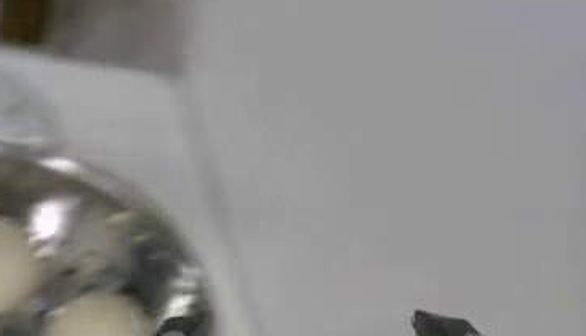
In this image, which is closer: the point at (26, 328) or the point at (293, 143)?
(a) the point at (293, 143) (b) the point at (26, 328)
(b) the point at (26, 328)
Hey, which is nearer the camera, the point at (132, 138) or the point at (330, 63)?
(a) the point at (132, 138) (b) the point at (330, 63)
(b) the point at (330, 63)
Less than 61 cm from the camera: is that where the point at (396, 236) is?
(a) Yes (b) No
(a) Yes
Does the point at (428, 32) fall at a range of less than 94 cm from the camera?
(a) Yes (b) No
(a) Yes
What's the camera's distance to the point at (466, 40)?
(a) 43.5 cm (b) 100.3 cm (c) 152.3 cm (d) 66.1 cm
(a) 43.5 cm
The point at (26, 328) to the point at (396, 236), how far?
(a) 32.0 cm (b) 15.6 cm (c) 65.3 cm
(a) 32.0 cm
